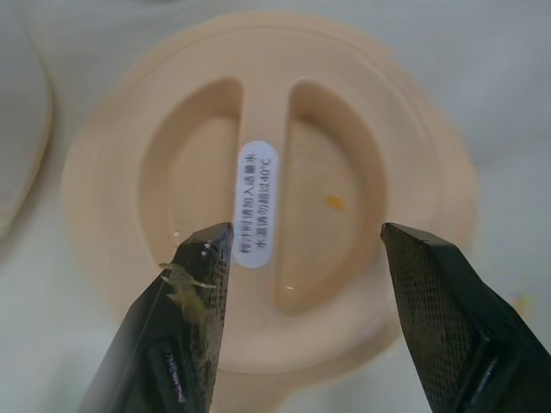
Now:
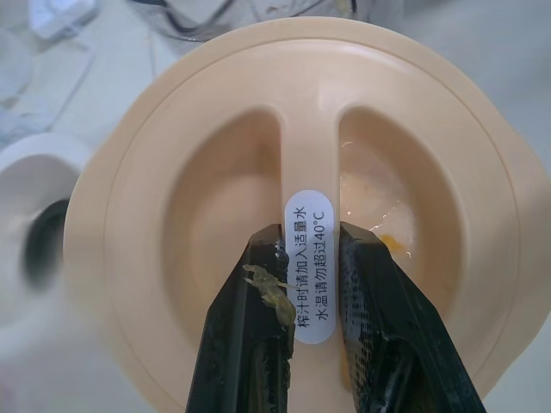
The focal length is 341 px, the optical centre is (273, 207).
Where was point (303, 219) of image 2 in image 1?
moved
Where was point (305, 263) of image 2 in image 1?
moved
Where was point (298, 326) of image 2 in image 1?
moved
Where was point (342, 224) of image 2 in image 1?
moved
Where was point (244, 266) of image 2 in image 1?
on the gripper
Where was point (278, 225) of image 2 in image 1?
moved
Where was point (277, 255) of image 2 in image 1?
on the gripper
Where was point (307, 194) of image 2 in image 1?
moved
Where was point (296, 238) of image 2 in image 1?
moved
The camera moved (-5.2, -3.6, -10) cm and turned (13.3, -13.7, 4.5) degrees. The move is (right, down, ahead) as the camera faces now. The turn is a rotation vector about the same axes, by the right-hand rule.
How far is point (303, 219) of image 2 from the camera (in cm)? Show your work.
In image 1: it moved, so can't triangulate
Depth ≈ 9.2 cm
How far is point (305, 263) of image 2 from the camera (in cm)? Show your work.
In image 1: it moved, so can't triangulate
Depth ≈ 9.1 cm
